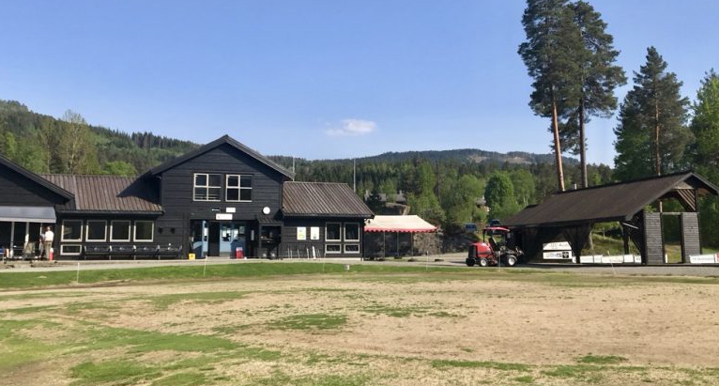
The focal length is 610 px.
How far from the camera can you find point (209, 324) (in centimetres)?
1581

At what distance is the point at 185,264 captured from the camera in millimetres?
35791

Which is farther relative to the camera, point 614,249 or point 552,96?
point 614,249

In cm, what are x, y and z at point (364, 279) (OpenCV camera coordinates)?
(24, 434, 3064)

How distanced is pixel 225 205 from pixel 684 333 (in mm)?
36520

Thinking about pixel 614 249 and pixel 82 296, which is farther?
pixel 614 249

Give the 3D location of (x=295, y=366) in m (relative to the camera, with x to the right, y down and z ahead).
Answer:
(-1.13, 3.03, 10.62)

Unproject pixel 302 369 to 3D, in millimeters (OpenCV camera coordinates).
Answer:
(-977, 3012, 10399)

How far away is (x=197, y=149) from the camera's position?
147ft

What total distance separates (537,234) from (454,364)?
135 ft

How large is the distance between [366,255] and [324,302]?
3635 cm

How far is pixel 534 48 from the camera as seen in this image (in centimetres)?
5631

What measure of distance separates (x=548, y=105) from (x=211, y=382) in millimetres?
51605

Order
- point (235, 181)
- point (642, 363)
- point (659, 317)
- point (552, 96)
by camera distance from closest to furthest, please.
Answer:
point (642, 363), point (659, 317), point (235, 181), point (552, 96)

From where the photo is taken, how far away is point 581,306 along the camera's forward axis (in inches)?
719

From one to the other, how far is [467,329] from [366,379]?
5327mm

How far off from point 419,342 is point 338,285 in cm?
1401

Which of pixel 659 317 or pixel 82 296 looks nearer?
pixel 659 317

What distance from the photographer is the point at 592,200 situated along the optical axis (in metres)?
46.3

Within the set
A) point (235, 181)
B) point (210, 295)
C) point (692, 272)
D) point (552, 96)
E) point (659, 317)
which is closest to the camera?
point (659, 317)

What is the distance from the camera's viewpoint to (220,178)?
150 ft

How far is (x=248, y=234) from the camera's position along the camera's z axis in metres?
46.8

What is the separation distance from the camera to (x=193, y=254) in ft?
144
